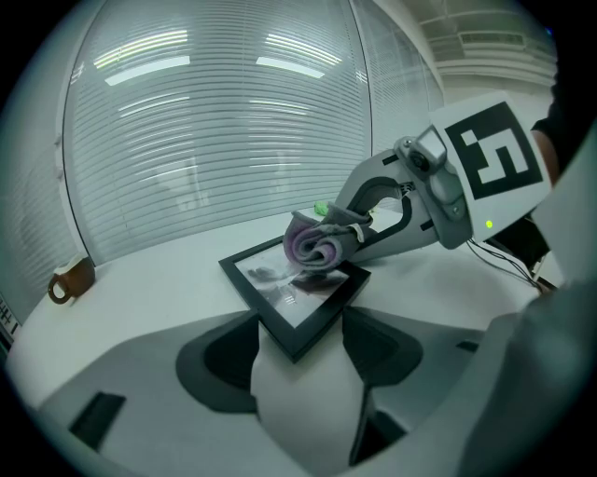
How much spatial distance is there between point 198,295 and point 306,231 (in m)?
0.148

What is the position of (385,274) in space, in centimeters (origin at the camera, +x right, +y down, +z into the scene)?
(11.3, 4.7, 16.1)

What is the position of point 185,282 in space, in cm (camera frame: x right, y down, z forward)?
(-15.7, 6.2, 15.8)

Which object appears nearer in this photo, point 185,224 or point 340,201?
point 340,201

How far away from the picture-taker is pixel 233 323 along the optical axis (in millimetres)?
78

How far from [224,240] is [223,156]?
229mm

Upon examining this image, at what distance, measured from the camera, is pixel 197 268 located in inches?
7.42

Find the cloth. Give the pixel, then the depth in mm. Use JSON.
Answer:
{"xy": [316, 244], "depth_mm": 129}

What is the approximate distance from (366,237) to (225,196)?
1.229ft

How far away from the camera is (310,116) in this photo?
0.373 m

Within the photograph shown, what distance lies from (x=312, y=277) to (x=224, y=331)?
0.105 m

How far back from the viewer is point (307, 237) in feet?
0.438

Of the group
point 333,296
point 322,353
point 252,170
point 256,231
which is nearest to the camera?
point 322,353

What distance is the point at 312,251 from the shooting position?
0.425ft

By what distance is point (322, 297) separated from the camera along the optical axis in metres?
0.125

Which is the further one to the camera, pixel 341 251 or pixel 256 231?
pixel 256 231

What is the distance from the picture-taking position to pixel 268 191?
0.420 meters

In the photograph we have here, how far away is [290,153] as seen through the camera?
1.328 feet
